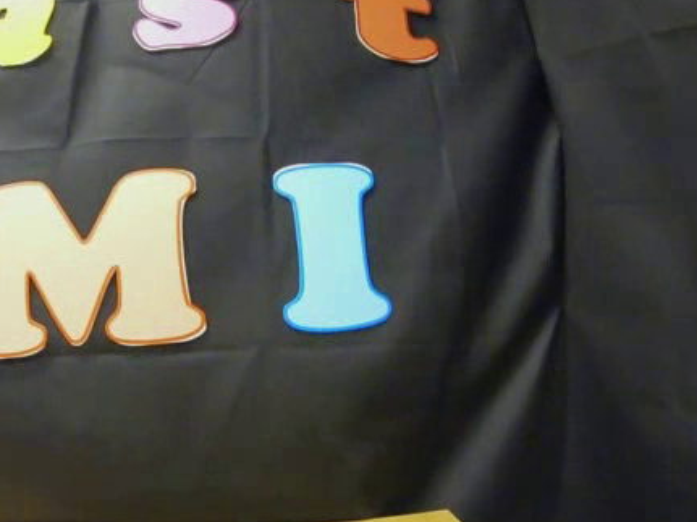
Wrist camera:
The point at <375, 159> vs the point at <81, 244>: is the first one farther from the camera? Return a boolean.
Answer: True
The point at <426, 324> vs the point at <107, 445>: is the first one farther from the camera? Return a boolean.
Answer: True
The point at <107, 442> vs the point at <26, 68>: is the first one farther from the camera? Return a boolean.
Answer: False
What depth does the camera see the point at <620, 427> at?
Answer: About 762mm
